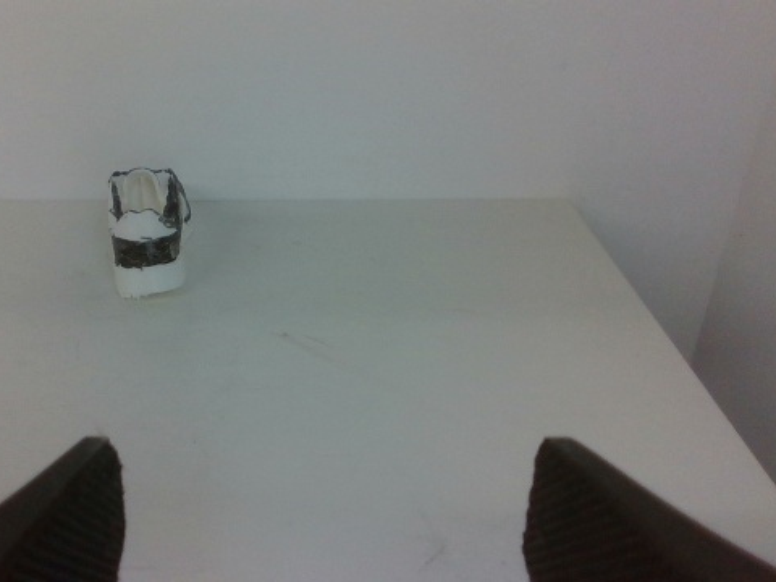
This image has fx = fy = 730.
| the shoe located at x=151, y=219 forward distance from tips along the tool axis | 343 millimeters |
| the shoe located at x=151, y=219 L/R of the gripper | left |
